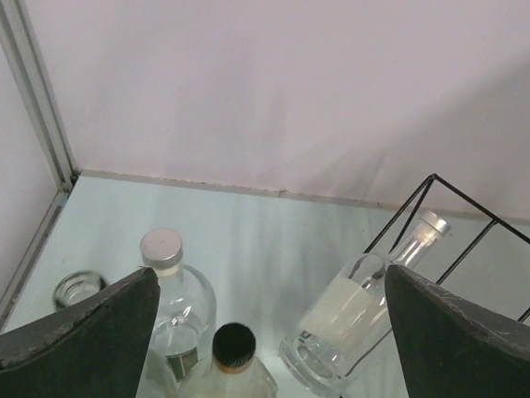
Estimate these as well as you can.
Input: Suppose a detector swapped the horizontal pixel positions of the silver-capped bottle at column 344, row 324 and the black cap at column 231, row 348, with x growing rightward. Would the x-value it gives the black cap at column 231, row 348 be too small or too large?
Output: too large
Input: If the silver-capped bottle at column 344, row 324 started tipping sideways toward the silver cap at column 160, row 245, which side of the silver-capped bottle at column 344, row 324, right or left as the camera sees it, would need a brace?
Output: left
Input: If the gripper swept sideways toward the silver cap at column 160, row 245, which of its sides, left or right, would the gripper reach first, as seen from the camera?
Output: right
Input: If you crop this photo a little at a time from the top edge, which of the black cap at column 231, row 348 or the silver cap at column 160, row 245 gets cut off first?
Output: the silver cap
